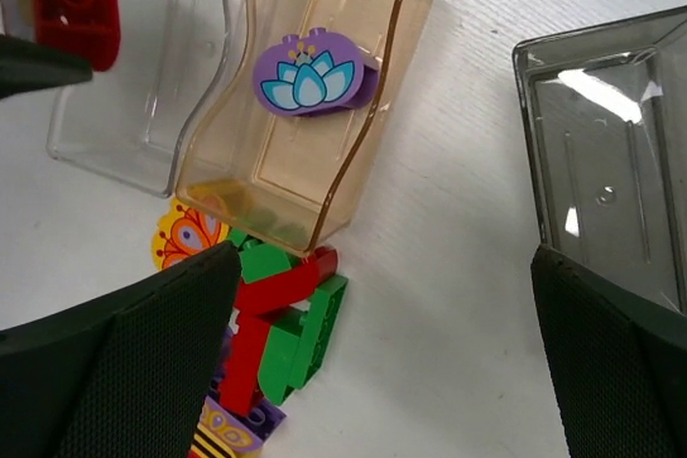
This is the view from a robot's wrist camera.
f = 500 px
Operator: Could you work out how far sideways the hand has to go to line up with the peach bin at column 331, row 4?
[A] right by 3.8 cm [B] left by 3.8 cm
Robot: B
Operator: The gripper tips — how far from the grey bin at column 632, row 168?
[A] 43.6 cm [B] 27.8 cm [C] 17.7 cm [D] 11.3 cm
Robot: C
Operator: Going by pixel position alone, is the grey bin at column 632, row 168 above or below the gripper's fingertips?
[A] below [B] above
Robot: B
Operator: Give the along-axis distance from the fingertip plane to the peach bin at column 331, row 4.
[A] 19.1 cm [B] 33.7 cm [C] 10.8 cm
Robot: A
